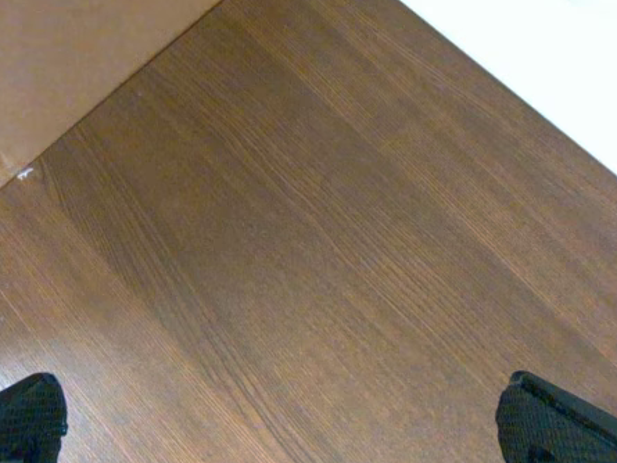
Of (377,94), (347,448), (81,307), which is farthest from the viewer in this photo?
(377,94)

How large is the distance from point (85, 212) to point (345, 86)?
303 millimetres

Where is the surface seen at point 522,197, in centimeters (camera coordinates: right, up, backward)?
(21.1, 3.4, -45.4)

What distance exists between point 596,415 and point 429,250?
37.6 cm

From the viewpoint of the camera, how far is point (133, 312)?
0.430 meters

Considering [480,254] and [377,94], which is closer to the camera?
[480,254]

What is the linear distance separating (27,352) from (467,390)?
1.374 feet

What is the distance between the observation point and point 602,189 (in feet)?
1.493

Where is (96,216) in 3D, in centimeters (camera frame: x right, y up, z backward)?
(-21.8, 1.5, -45.3)

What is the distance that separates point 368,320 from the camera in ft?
1.400

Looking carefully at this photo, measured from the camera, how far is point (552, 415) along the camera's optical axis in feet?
0.257

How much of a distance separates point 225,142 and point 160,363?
0.231 meters

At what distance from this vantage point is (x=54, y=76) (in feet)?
1.429

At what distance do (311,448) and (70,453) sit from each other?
0.222m

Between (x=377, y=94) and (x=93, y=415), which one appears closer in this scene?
(x=93, y=415)

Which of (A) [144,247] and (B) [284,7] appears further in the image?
(B) [284,7]

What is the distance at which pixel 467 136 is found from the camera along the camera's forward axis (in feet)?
1.541

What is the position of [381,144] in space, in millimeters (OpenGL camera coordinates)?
(75, 89, -468)

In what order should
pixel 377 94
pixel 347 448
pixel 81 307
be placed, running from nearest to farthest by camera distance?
pixel 347 448 < pixel 81 307 < pixel 377 94

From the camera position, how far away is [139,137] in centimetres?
47.3

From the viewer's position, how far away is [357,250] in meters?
0.443

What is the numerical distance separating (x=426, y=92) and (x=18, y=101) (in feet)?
1.345

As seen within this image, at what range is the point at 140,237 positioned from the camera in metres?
0.447
